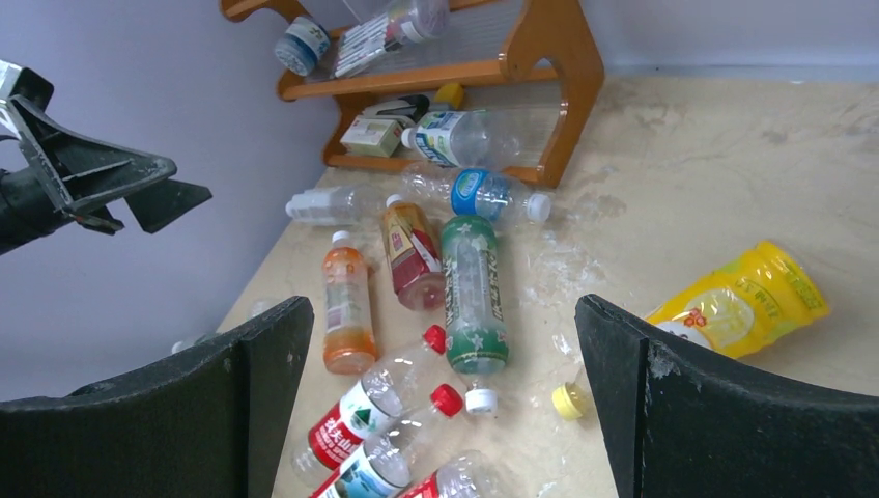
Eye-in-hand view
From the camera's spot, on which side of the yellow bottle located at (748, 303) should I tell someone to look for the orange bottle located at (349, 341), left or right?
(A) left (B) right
(A) left
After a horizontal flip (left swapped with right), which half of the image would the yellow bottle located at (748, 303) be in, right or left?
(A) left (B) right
(A) left
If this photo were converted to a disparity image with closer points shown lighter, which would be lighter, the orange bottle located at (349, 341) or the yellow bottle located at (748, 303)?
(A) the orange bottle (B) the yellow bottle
(B) the yellow bottle
